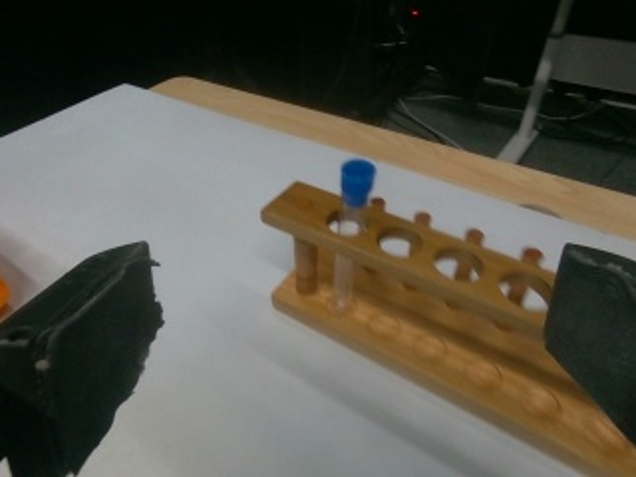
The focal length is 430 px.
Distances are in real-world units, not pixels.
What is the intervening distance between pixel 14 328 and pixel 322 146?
41.6cm

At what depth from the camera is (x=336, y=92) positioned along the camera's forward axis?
1.59 meters

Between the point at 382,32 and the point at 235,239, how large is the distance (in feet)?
5.26

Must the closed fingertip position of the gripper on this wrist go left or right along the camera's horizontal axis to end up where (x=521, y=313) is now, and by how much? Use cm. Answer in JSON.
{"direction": "right", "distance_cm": 8.0}

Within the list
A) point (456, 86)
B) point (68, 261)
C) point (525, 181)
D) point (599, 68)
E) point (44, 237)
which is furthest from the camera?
point (456, 86)

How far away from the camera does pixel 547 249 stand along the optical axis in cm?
33.4

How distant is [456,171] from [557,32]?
4.111 ft

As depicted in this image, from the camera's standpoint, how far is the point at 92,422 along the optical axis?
0.222 ft

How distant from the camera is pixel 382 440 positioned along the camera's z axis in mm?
227

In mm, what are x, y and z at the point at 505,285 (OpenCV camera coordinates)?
(87, 22, 203)

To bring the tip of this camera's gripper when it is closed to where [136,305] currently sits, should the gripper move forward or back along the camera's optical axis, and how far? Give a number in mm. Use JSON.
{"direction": "back", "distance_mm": 33}

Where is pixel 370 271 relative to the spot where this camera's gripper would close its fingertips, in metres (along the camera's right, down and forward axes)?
(0.030, 0.014, 0.183)

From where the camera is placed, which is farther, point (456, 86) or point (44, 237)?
point (456, 86)

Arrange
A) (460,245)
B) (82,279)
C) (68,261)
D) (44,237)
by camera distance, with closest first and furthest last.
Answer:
(82,279) < (460,245) < (68,261) < (44,237)

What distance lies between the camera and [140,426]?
0.769 ft

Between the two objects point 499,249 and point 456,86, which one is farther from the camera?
point 456,86

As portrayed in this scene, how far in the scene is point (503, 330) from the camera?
0.26 meters

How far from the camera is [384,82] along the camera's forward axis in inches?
70.43

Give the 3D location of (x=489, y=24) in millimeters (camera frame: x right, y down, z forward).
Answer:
(570, -709, 1441)

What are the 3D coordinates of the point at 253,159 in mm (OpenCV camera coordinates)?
(-66, -80, 439)

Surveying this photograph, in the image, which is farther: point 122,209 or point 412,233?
point 122,209

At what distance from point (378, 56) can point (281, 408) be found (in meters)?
1.65

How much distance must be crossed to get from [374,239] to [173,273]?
0.570 feet

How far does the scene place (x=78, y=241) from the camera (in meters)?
0.35

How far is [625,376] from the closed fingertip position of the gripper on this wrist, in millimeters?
62

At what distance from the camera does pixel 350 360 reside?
0.26 metres

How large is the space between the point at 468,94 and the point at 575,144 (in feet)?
1.45
